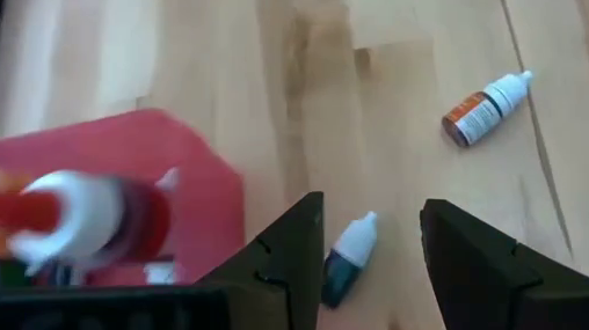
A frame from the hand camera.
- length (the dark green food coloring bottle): 4.9 cm
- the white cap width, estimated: 1.4 cm
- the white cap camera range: 17.8 cm
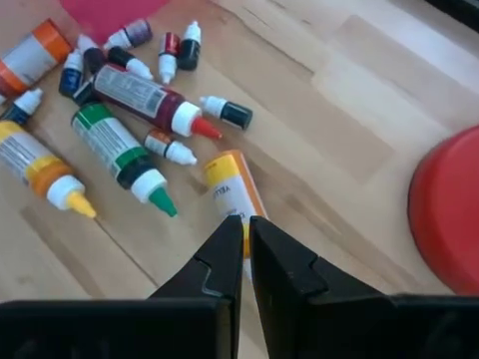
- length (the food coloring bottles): 12.3 cm
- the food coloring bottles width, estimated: 3.3 cm
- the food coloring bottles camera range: 26.8 cm
